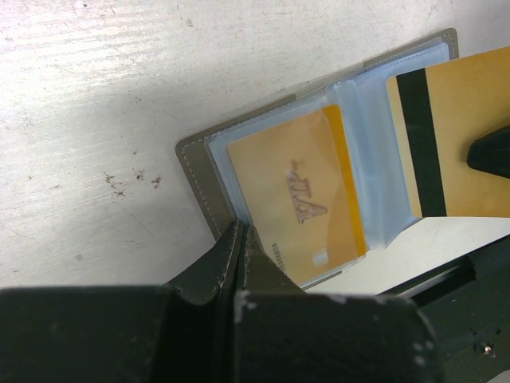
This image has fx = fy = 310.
the gold credit card near (292, 165) width estimate = 5cm
distance camera to the gold credit card near (292, 165) = 15cm
